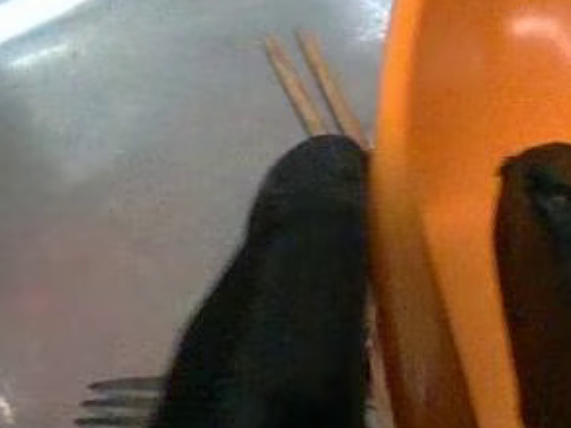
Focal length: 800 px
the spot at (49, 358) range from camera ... 249mm.
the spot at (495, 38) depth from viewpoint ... 125mm.
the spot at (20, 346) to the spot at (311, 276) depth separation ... 181mm.
